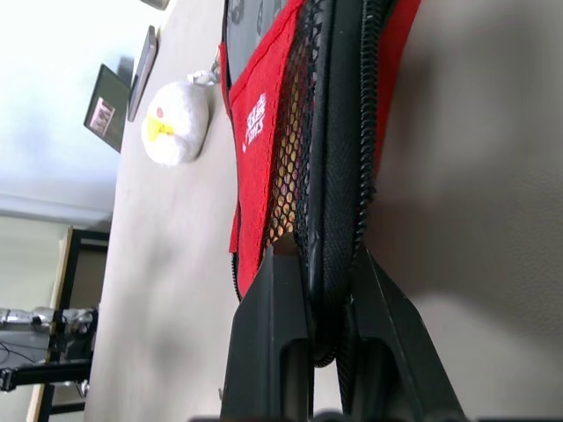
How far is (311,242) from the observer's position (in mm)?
68

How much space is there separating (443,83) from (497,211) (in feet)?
0.155

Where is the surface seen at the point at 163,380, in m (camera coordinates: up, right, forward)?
(-0.154, -0.104, 0.315)

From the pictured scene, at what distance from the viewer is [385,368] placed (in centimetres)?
6.1

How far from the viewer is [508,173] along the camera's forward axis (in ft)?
0.301

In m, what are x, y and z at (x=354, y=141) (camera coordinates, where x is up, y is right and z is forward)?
(0.014, 0.016, 0.069)

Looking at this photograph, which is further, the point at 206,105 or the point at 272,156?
the point at 206,105

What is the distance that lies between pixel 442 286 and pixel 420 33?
0.293 ft

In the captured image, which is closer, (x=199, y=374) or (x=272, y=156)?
(x=272, y=156)

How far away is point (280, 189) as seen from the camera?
11.2cm

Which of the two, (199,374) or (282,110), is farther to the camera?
(199,374)

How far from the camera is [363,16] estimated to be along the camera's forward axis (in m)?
0.075

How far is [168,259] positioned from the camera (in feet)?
1.170

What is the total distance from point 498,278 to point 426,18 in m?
0.093

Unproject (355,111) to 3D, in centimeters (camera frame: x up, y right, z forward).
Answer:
(2.0, 1.6, 7.0)

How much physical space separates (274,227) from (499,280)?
0.065m

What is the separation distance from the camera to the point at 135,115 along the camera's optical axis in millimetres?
670

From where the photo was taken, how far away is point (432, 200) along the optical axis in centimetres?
10.8

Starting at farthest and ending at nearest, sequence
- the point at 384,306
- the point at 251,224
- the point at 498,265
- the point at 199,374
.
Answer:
the point at 199,374
the point at 251,224
the point at 498,265
the point at 384,306

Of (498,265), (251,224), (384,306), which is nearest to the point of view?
(384,306)

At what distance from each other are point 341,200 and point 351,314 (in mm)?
21

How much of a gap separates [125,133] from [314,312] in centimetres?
75.1

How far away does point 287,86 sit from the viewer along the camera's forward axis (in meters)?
0.114
